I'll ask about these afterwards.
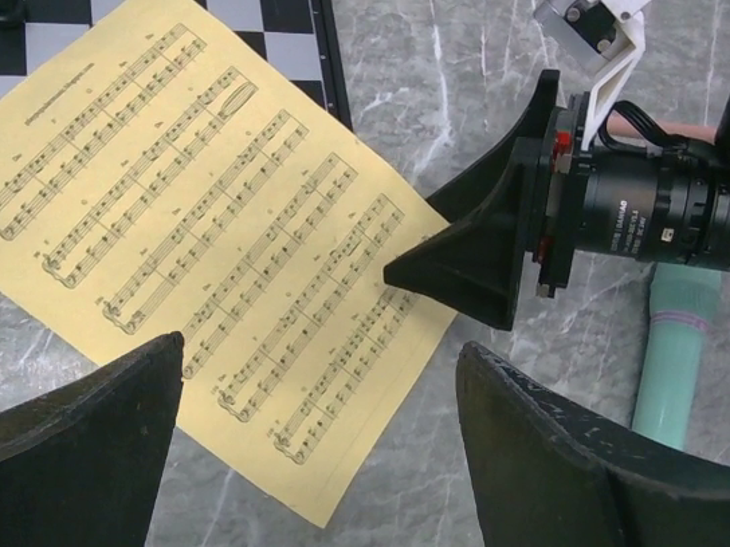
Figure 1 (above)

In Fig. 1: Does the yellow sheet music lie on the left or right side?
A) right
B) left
B) left
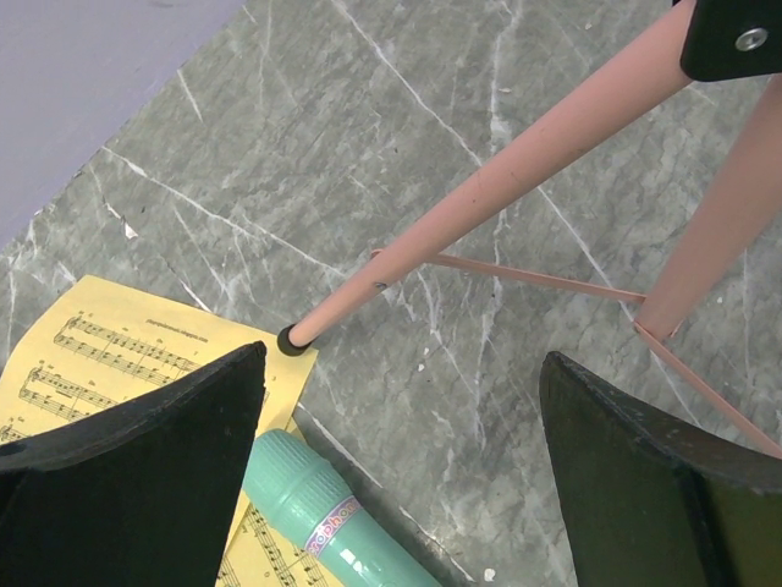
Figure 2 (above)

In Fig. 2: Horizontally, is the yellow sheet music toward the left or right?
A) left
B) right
A) left
